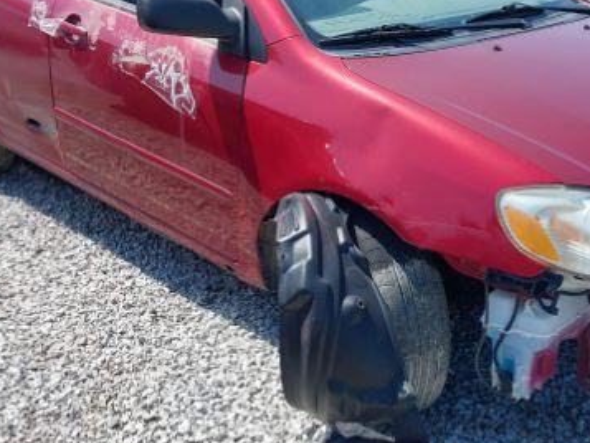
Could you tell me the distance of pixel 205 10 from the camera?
261 centimetres

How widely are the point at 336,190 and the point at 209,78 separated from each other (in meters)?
0.64

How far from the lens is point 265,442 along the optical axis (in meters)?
2.64

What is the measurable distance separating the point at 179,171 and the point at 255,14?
0.63 metres

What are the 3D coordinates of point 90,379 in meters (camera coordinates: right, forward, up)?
(-0.67, 2.95, -0.52)

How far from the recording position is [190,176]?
296cm

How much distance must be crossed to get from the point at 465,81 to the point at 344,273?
2.21 feet

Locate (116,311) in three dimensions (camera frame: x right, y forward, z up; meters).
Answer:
(-0.66, 3.33, -0.33)

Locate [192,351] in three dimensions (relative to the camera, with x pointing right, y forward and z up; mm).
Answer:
(-351, 3070, -448)

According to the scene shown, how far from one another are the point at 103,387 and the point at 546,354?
4.75ft

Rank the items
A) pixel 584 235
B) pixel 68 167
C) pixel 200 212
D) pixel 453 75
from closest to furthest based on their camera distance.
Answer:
pixel 584 235 → pixel 453 75 → pixel 200 212 → pixel 68 167

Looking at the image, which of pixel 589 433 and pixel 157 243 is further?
pixel 157 243

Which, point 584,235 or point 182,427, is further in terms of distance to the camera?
point 182,427

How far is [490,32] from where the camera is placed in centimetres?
287

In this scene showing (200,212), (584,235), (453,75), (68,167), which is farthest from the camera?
(68,167)

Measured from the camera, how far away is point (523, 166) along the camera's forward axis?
2162mm

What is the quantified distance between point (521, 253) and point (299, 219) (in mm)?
634

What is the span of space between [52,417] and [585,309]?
165 cm

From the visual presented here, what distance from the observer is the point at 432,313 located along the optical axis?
2348 mm

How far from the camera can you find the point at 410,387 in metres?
2.36

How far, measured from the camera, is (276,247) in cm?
269

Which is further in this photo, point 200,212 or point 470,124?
point 200,212

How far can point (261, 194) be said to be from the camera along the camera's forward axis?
269 centimetres
